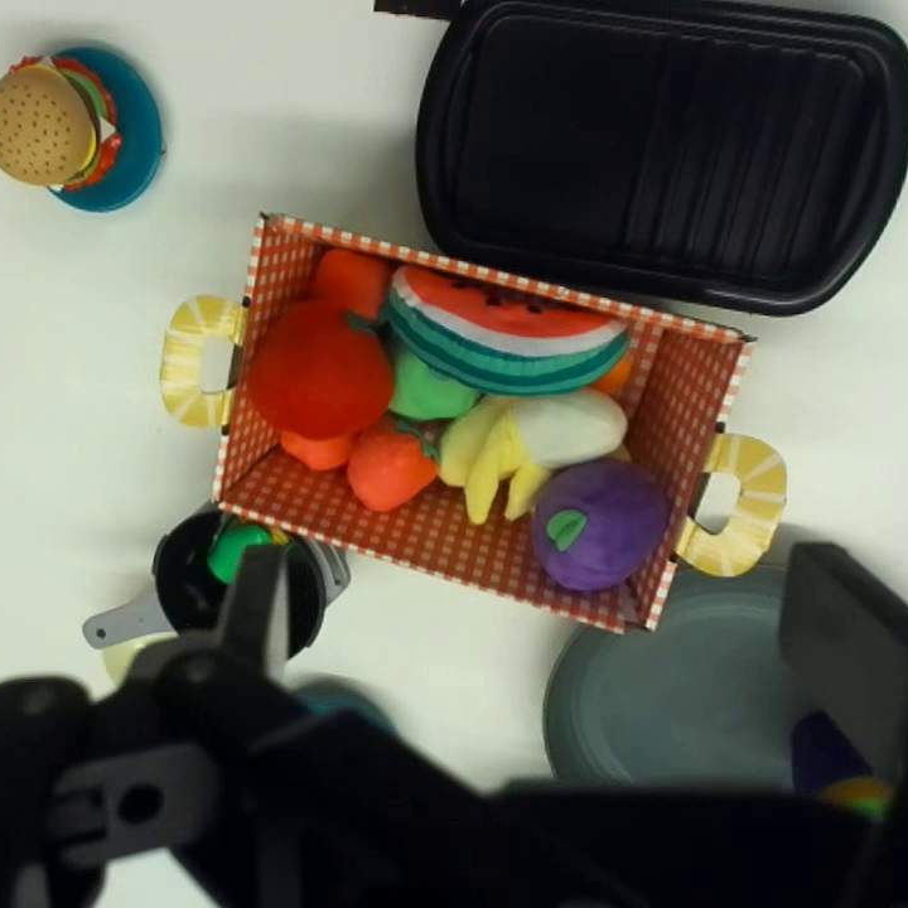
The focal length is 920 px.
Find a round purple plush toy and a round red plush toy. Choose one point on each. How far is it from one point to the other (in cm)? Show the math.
Round purple plush toy: at (599, 523), depth ≈ 49.8 cm
Round red plush toy: at (322, 370), depth ≈ 49.9 cm
Difference across the image ≈ 17.1 cm
Depth difference = 49.9 - 49.8 = 0.1 cm
Distance = sqrt(difference across the image^2 + depth difference^2) = sqrt(17.1^2 + 0.1^2) = 17.1 cm
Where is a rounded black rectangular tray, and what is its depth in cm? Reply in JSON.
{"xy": [550, 140], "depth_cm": 54.2}
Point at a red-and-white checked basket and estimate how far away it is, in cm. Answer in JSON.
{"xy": [682, 391], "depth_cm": 51.9}
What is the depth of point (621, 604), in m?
0.542
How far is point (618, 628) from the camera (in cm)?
53.3
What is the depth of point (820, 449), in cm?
57.5
